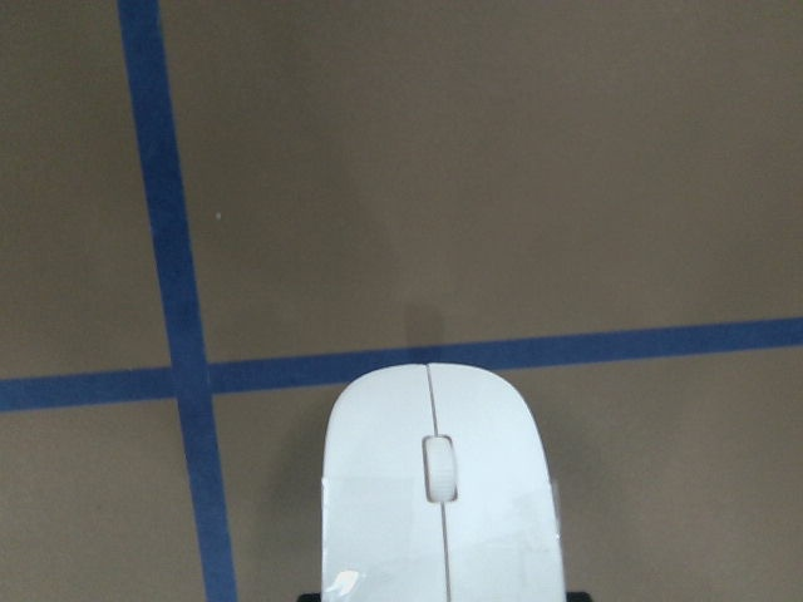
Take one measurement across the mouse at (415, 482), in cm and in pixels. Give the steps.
Actual size ~ 4.9 cm
Edges: (321, 482), (550, 482)
Apparent size = 550 - 321 = 229 px
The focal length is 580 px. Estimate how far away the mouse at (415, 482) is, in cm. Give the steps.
Distance from the camera = focal length * actual size / apparent size = 580 * 4.9 / 229 = 12.4 cm
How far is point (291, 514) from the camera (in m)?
0.19
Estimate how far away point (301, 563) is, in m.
0.19
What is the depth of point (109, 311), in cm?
16.7
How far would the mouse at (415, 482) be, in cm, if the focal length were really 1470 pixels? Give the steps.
Distance from the camera = focal length * actual size / apparent size = 1470 * 4.9 / 229 = 31.5 cm
